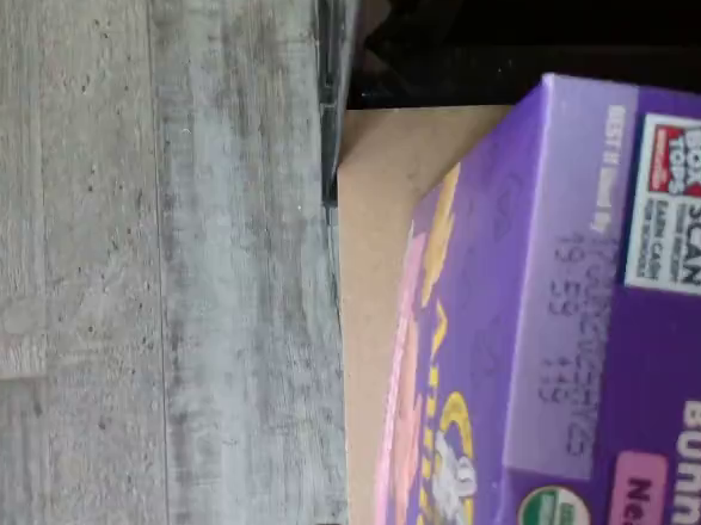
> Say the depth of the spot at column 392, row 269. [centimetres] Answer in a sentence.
The spot at column 392, row 269 has a depth from the camera of 30.3 centimetres.
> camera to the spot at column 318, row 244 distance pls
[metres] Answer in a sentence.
The camera sees the spot at column 318, row 244 at a depth of 0.375 metres.
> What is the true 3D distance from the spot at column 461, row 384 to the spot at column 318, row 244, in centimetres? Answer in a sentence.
The actual distance between the spot at column 461, row 384 and the spot at column 318, row 244 is close to 24.8 centimetres.
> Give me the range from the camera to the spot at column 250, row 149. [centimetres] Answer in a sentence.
In camera coordinates, the spot at column 250, row 149 has a depth of 37.5 centimetres.
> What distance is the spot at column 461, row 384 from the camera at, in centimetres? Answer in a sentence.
From the lens, the spot at column 461, row 384 is about 13.2 centimetres away.
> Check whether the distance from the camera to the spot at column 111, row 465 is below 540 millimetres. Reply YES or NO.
YES
